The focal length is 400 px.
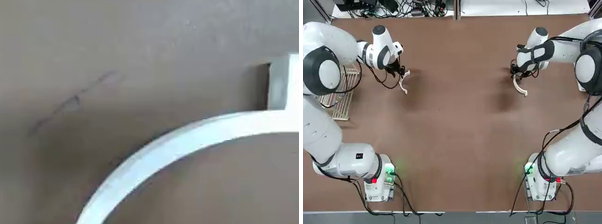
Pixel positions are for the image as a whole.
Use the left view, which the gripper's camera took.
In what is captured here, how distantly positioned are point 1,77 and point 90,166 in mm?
46

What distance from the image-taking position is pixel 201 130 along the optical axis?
123mm

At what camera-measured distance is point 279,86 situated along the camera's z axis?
0.131m

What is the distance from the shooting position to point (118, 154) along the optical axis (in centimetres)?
14.9

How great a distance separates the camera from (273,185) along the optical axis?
152 millimetres

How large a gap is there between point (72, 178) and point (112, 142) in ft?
0.068

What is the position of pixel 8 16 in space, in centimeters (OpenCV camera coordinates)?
(-5.1, -3.4, 14.5)

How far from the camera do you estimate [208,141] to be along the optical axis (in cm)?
12.3

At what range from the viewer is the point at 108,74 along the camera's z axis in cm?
14.7

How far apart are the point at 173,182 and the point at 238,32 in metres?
0.059

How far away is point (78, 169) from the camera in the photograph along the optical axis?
0.490 feet

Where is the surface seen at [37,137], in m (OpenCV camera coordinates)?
(-0.042, 0.010, 0.148)

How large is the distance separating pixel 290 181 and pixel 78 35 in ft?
0.310

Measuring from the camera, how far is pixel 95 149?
14.9cm
